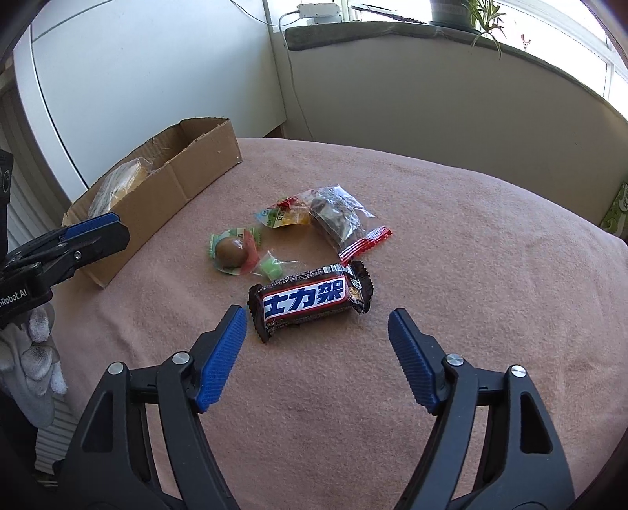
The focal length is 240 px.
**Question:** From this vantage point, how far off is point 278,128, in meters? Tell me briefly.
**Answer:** Roughly 0.734 meters.

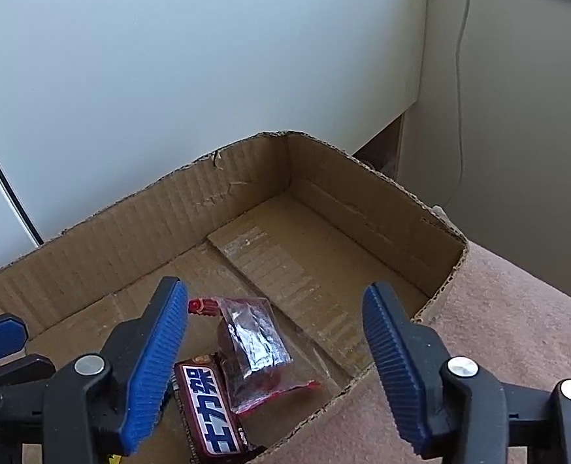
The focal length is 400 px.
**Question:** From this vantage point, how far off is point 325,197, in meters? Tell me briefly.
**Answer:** Roughly 0.295 meters.

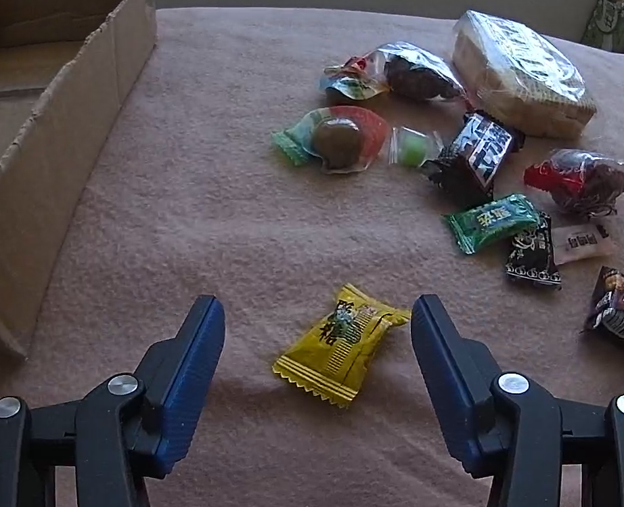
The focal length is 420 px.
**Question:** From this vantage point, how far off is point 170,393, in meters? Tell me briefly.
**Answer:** Roughly 0.079 meters.

